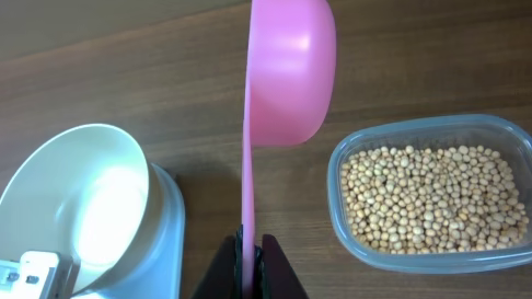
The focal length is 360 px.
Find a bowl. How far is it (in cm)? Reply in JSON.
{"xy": [471, 129], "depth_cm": 29.6}
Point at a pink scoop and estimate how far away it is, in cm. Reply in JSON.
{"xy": [291, 58], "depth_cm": 11.4}
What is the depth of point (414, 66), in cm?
41.4
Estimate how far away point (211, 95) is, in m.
0.48
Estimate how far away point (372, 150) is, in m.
0.32
